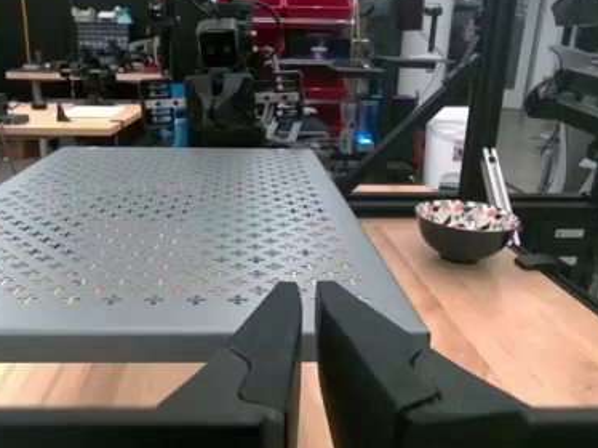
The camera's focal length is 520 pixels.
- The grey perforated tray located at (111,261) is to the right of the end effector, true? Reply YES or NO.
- NO
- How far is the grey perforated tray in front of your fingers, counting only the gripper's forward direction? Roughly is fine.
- 0.11 metres
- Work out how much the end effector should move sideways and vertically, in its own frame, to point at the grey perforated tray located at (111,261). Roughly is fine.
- left: 0.08 metres; down: 0.04 metres
